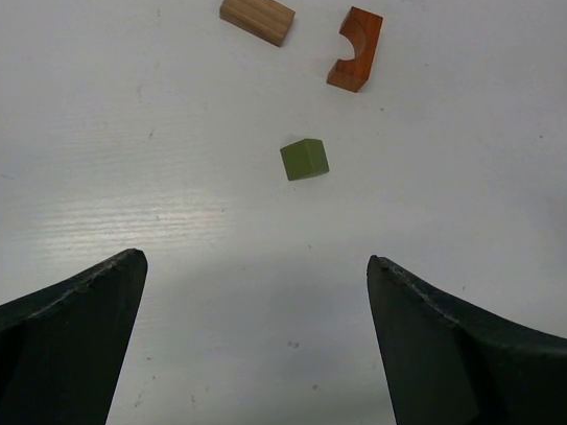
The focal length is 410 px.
To get to the brown block at pixel <245, 8>, what vertical direction in the photo does the green block at pixel <304, 158> need to move in?
[A] down [B] up
Answer: B
Is the green block at pixel <304, 158> skinnier than 2cm?
[A] No [B] Yes
Answer: A
